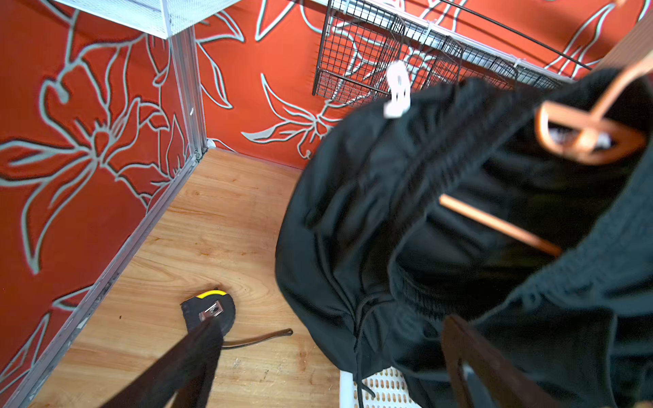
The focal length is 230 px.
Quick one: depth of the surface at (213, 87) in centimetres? 53.3 centimeters.
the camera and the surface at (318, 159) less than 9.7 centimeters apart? No.
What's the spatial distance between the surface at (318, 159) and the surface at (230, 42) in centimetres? 40.8 centimeters.
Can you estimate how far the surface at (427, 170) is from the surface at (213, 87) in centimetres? 53.9 centimeters.
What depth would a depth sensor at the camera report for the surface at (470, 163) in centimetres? 17.1 centimeters.
